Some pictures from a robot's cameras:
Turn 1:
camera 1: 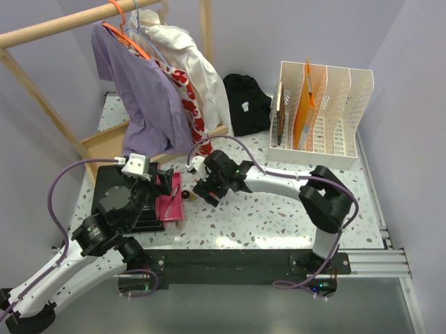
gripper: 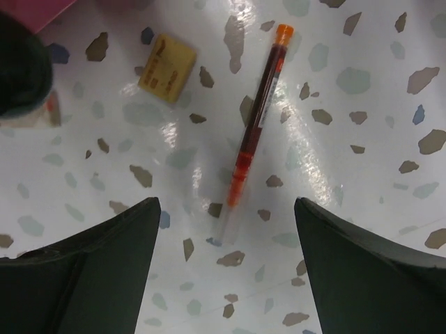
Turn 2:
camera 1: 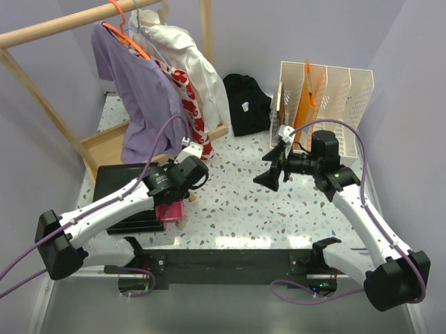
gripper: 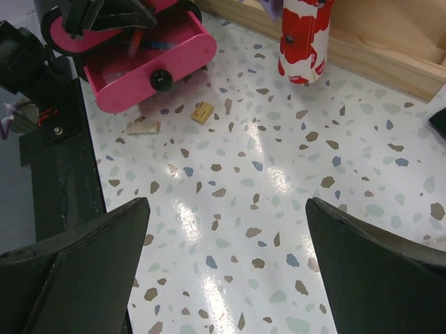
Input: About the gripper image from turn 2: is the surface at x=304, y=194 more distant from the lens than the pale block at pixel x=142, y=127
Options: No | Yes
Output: No
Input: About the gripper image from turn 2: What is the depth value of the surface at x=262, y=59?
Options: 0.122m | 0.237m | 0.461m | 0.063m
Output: 0.461m
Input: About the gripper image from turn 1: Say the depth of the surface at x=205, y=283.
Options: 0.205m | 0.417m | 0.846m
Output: 0.205m
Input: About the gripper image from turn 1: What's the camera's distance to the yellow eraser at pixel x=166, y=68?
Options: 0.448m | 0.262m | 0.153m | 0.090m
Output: 0.153m
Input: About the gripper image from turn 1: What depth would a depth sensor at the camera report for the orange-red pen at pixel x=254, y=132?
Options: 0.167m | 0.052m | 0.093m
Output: 0.167m
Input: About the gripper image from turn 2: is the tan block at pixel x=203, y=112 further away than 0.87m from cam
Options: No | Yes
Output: No
